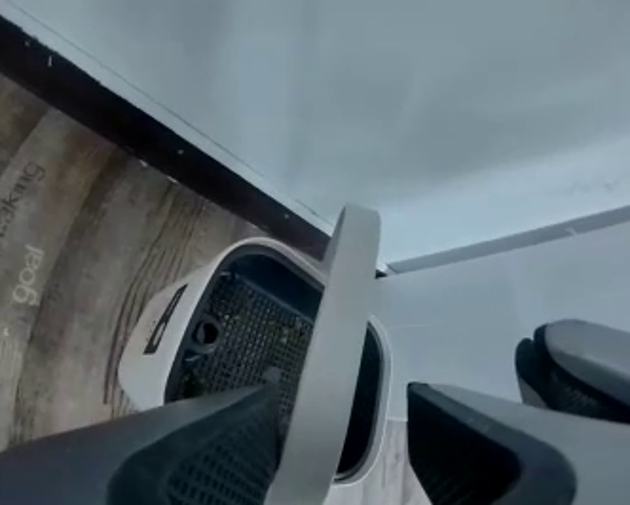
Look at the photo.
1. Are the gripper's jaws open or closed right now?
The gripper is open.
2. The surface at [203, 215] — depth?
~0.369 metres
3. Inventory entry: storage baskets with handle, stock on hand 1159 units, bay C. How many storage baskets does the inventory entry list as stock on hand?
The entry lists 1159 units on hand.
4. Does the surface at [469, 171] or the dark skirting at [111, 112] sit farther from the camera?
the surface at [469, 171]
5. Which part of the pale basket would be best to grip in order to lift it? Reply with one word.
Handle
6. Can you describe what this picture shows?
A robot gripper reaches toward a pale basket with a dark mesh inside and an upright handle, set on a wood-look floor with printed words, near white surfaces and a dark strip.
